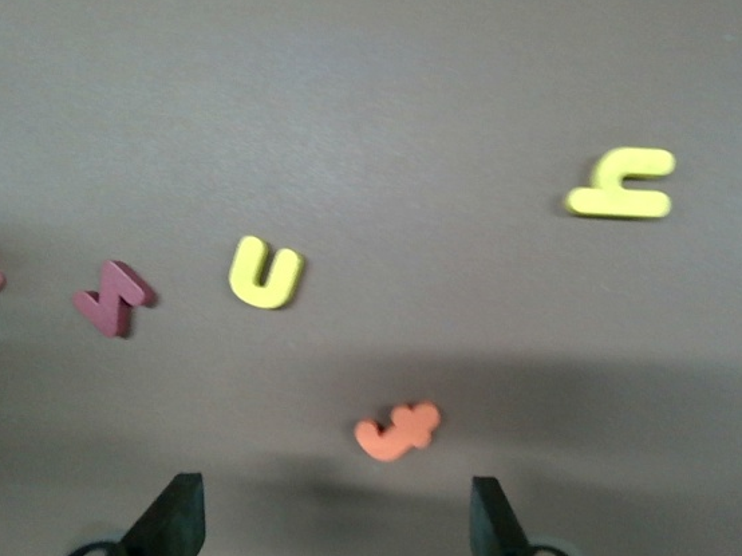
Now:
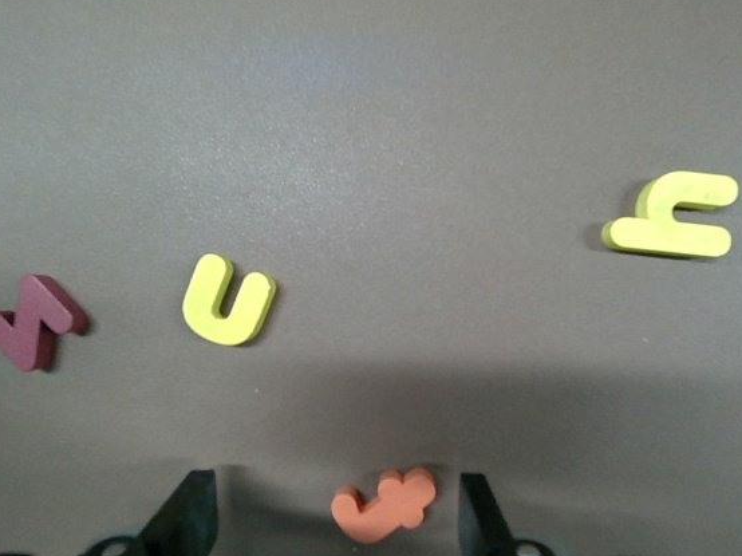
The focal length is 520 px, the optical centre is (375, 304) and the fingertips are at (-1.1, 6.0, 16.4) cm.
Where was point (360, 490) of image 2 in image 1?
[378, 421]
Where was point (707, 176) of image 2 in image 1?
[648, 150]
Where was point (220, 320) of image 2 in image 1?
[260, 289]
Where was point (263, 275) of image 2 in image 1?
[292, 251]
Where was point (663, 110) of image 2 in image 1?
[611, 96]
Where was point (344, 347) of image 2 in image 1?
[360, 306]
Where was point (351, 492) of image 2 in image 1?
[371, 421]
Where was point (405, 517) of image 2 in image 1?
[416, 439]
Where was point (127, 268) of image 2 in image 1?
[183, 251]
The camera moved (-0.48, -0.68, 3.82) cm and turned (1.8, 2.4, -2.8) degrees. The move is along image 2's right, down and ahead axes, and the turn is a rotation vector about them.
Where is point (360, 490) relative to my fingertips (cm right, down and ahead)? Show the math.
Match in image 1: (378, 421)
Lens distortion: small
With the camera's turn undone = (378, 421) rotated by (-1.8, -2.4, 2.8) degrees = (350, 438)
Disparity in y = 438 − 490 = -52 px
Pixels from centre = 438 − 304 = 134 px
Depth = (focal length × move down − pixels from centre × move ahead) / disparity = (520 × (-0.68) − 134 × 3.82) / (-52) = (-353.6 − 511.88) / (-52) = -865.48 / (-52) = 16.6 cm
Right of the camera = (x − centre x) × depth / focal length = (360 − 375) × 16.6 / 520 = -0.5 cm
Down from the camera = (y − centre y) × depth / focal length = (490 − 304) × 16.6 / 520 = 5.9 cm
Offset = (right, down, depth) − fingertips = (-0.5, 5.9, 16.6) − (-1.1, 6.0, 16.4) = (0.6, -0.1, 0.2) cm
Between the fingers? yes
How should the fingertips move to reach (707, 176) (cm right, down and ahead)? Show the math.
Match in image 1: (648, 150)
Lens distortion: small
With the camera's turn undone = (648, 150) rotated by (-1.8, -2.4, 2.8) degrees = (625, 183)
Disparity in x = 625 − 707 = -82 px
Pixels from centre = 625 − 375 = 250 px
Depth = (focal length × move right − pixels from centre × move ahead) / disparity = (520 × (-0.48) − 250 × 3.82) / (-82) = (-249.6 − 955) / (-82) = -1204.6 / (-82) = 14.7 cm
Right of the camera = (x − centre x) × depth / focal length = (707 − 375) × 14.7 / 520 = 9.4 cm
Down from the camera = (y − centre y) × depth / focal length = (176 − 304) × 14.7 / 520 = -3.6 cm
Offset = (right, down, depth) − fingertips = (9.4, -3.6, 14.7) − (-1.1, 6.0, 16.4) = (10.5, -9.6, -1.7) cm
Between the fingers? no
